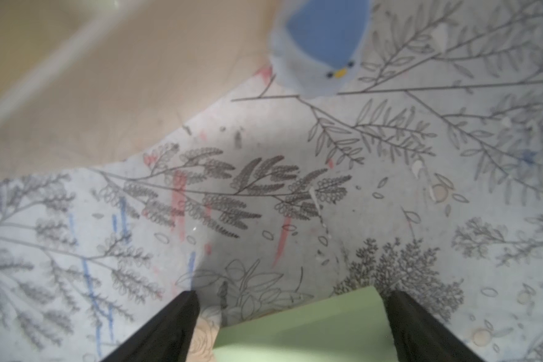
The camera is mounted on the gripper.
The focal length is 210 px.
Prompt: sideways and vertical correction to aim the gripper at the small toy located at (x=319, y=32)?
Response: 0.6 cm to the right; 9.6 cm up

Prompt: sideways and vertical correction to aim the gripper at the green sticky note located at (x=333, y=332)?
Response: 1.7 cm to the right; 0.5 cm down

